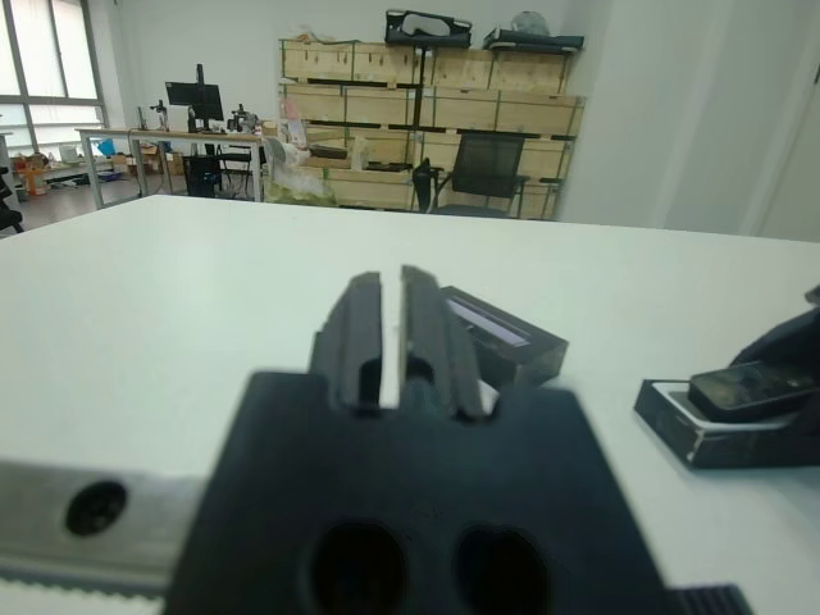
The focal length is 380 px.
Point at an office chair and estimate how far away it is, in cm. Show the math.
Location: (486, 173)
Edge pixels: (413, 175), (516, 175)
Apparent size = 516 - 413 = 103 px
True size ≈ 68.3 cm
Depth = focal length · true size / apparent size = 380 · 68.3 / 103 = 252.0 cm
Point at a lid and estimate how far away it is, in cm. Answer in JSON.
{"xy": [502, 338], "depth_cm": 23.3}
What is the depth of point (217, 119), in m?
3.256
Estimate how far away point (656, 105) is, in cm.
226.5
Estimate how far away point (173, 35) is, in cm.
327.8
